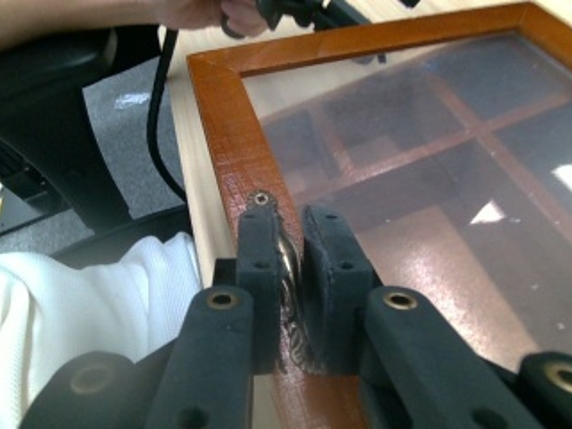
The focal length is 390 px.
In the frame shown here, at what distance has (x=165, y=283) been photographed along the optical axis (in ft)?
0.991

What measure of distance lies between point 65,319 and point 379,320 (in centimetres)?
26.7

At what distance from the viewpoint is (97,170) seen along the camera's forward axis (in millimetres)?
437

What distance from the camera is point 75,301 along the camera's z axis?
28.0 centimetres

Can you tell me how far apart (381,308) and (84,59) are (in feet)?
1.078

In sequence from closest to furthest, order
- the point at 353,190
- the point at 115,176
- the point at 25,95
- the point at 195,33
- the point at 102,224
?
the point at 353,190 < the point at 25,95 < the point at 195,33 < the point at 102,224 < the point at 115,176

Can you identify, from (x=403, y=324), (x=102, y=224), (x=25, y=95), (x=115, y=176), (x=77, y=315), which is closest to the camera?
(x=403, y=324)

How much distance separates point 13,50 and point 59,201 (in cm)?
113.4

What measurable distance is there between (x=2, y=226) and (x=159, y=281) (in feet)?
4.357

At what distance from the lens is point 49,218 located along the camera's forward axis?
1291mm

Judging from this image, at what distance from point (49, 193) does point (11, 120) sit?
3.807ft

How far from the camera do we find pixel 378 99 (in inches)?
8.29

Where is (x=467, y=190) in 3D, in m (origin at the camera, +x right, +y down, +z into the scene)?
(0.080, -0.011, 0.179)

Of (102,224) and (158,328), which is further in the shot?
(102,224)

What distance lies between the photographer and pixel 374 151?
191 mm

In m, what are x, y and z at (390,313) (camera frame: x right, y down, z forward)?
(0.018, 0.017, 0.069)

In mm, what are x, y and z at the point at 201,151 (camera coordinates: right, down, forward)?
(-69, -51, 311)

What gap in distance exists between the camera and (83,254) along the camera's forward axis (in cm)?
45.4

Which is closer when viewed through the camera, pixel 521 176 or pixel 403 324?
pixel 403 324

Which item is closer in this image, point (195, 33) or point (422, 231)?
point (422, 231)

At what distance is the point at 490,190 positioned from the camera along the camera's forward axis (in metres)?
0.179

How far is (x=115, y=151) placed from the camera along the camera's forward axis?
4.686ft

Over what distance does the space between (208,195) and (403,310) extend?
22.8cm
